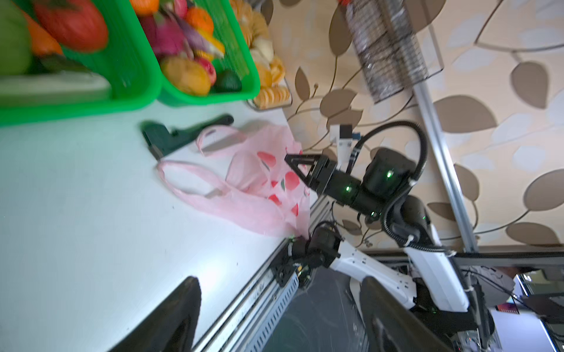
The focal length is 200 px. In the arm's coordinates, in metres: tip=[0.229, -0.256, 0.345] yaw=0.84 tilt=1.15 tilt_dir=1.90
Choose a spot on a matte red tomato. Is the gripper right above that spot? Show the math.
Matte red tomato: at (73, 21)
Going straight down, the gripper lands at: (115, 284)
Error right in the picture ≈ -0.153 m
Error up in the picture ≈ 0.304 m
Picture right, in the arm's axes = (cos(yaw), sin(yaw)) = (cos(0.84), sin(0.84)) = (0.667, 0.745)
Picture up, in the arm's axes = (-sin(yaw), cos(yaw)) = (-0.745, 0.667)
Move = error right × picture right + error up × picture up = -0.153 × (0.667, 0.745) + 0.304 × (-0.745, 0.667) = (-0.329, 0.089) m
Target = tip + move = (0.229, -0.256) + (-0.329, 0.089) = (-0.100, -0.167) m
Distance to move = √((-0.329)² + 0.089²) = 0.341 m
Lined up (within 0.02 m)? 0.341 ≥ 0.02, so no
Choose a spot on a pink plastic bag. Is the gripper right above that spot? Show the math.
Pink plastic bag: at (263, 198)
Going straight down, the gripper lands at: (115, 284)
Error right in the picture ≈ 0.237 m
Error up in the picture ≈ 0.173 m
Picture right, in the arm's axes = (cos(yaw), sin(yaw)) = (cos(0.84), sin(0.84)) = (0.667, 0.745)
Picture up, in the arm's axes = (-sin(yaw), cos(yaw)) = (-0.745, 0.667)
Move = error right × picture right + error up × picture up = 0.237 × (0.667, 0.745) + 0.173 × (-0.745, 0.667) = (0.029, 0.292) m
Target = tip + move = (0.229, -0.256) + (0.029, 0.292) = (0.258, 0.036) m
Distance to move = √(0.029² + 0.292²) = 0.293 m
Lined up (within 0.02 m)? 0.293 ≥ 0.02, so no
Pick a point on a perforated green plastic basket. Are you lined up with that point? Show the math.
Perforated green plastic basket: at (126, 62)
Going straight down, the gripper lands at: (115, 284)
Error right in the picture ≈ -0.089 m (as if seen from straight overhead; perspective puts the point's pixel right of the landing spot)
Error up in the picture ≈ 0.304 m
Picture right, in the arm's axes = (cos(yaw), sin(yaw)) = (cos(0.84), sin(0.84)) = (0.667, 0.745)
Picture up, in the arm's axes = (-sin(yaw), cos(yaw)) = (-0.745, 0.667)
Move = error right × picture right + error up × picture up = -0.089 × (0.667, 0.745) + 0.304 × (-0.745, 0.667) = (-0.286, 0.136) m
Target = tip + move = (0.229, -0.256) + (-0.286, 0.136) = (-0.057, -0.120) m
Distance to move = √((-0.286)² + 0.136²) = 0.317 m
Lined up (within 0.02 m)? 0.317 ≥ 0.02, so no
